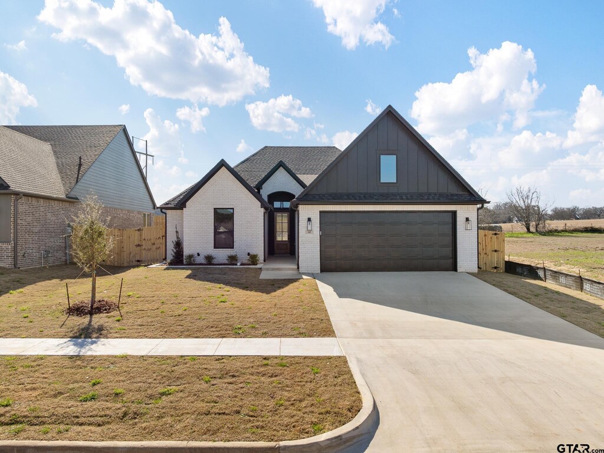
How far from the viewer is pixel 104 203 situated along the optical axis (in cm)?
1925

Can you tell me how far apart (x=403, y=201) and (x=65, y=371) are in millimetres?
11393

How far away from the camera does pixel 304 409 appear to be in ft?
11.8

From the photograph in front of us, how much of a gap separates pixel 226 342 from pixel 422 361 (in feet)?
10.9

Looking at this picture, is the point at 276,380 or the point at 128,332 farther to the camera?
the point at 128,332

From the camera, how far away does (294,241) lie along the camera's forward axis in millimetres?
17781

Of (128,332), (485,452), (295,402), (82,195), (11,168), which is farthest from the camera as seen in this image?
(82,195)

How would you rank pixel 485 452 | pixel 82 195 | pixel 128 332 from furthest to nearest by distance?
pixel 82 195 > pixel 128 332 > pixel 485 452

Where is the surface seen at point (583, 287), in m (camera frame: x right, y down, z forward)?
(8.86, 1.91, 9.88)

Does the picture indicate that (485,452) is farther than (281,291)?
No

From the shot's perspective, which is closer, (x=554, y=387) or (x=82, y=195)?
(x=554, y=387)

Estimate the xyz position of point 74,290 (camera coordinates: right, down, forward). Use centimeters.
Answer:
(-695, 195, 960)

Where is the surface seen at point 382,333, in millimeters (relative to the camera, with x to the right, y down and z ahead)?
(1617, 2156, 6312)

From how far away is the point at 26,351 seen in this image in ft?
17.0

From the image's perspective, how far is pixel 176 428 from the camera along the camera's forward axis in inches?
128

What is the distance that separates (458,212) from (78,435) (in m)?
13.2

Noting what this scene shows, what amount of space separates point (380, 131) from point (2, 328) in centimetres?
1281

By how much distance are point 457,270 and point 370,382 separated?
9951 mm

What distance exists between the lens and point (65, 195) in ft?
51.8

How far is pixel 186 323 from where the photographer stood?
6621 millimetres

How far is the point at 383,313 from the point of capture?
7645mm

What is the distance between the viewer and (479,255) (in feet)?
44.5

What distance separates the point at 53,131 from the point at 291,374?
80.4 ft
